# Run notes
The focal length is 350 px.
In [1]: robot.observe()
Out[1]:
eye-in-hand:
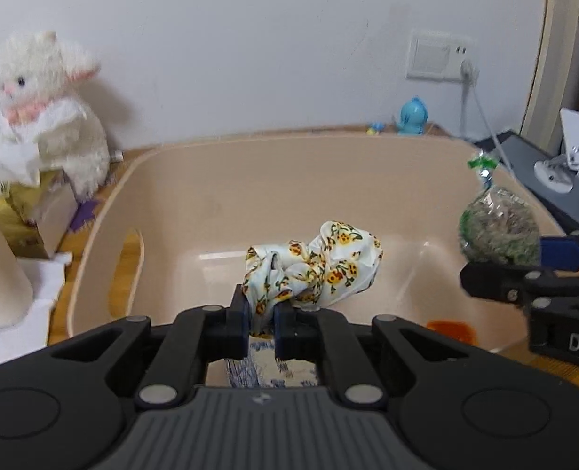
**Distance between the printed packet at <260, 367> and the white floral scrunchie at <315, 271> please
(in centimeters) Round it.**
Approx. 11 cm

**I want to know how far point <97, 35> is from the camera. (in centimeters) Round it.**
Approx. 38 cm

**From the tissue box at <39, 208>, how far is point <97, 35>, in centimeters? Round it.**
Approx. 26 cm

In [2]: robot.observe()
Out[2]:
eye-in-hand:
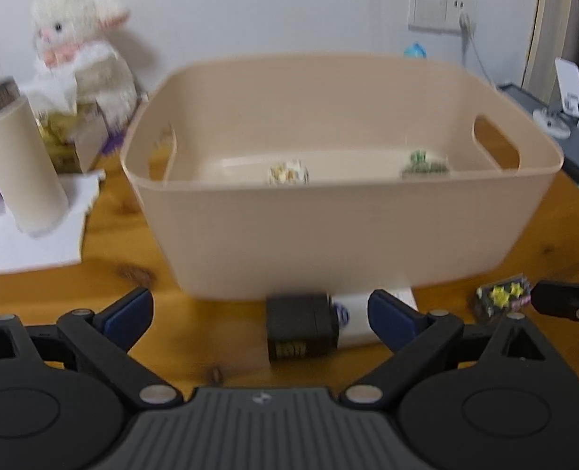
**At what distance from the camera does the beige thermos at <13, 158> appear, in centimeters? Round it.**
Approx. 24 cm

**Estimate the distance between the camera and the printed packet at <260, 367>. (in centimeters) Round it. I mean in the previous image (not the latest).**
Approx. 23 cm

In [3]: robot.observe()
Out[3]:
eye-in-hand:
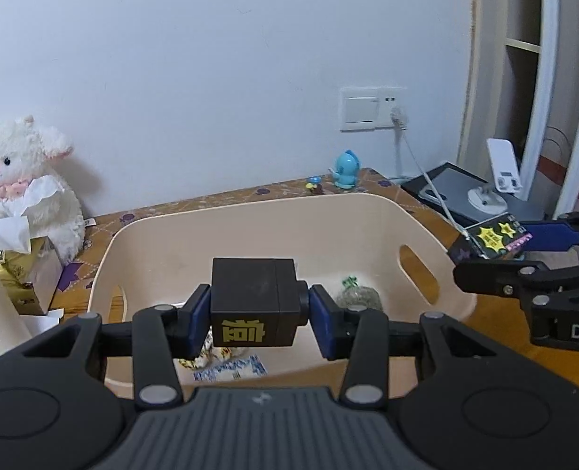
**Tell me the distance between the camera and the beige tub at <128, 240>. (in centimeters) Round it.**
Approx. 33 cm

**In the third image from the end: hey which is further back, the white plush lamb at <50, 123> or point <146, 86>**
Point <146, 86>

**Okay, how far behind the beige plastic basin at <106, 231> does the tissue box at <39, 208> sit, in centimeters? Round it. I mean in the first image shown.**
Approx. 11 cm

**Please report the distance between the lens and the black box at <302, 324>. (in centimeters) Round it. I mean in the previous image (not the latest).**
Approx. 21 cm

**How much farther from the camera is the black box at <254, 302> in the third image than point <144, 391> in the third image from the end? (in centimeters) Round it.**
8 cm

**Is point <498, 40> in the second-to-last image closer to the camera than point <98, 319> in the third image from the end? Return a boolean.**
False

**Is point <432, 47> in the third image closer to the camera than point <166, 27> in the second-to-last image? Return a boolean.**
False

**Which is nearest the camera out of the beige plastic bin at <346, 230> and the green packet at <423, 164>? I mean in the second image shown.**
The beige plastic bin

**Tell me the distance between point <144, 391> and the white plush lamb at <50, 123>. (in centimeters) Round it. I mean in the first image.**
Approx. 39 cm

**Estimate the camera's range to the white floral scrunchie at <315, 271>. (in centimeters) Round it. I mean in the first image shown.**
Approx. 14 cm

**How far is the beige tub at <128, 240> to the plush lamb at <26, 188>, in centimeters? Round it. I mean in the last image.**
Approx. 22 cm

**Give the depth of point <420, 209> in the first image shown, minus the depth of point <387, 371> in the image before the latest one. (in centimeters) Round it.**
26 cm

